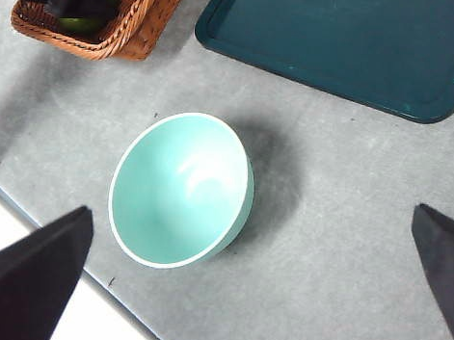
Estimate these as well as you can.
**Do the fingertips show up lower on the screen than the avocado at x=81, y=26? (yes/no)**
Yes.

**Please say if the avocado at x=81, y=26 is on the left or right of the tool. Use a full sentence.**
To bring the tool in line with the avocado at x=81, y=26, nudge it left.

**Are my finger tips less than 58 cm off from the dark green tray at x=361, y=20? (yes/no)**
yes

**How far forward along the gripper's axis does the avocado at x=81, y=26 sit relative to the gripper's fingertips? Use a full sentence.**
Only counting the approach direction, the avocado at x=81, y=26 is forward of the fingertip plane by 38.5 cm.

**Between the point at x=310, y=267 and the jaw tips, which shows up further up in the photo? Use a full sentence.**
The jaw tips are further up in the photo.

